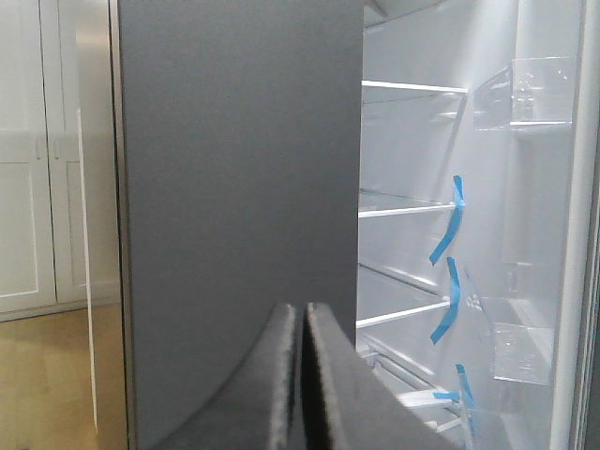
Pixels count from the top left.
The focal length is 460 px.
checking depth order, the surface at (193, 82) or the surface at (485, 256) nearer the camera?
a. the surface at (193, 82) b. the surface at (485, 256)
a.

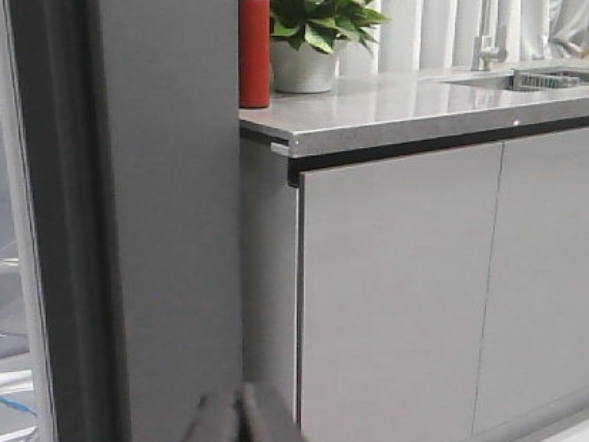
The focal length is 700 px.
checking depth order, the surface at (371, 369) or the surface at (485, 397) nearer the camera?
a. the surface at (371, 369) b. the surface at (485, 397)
a.

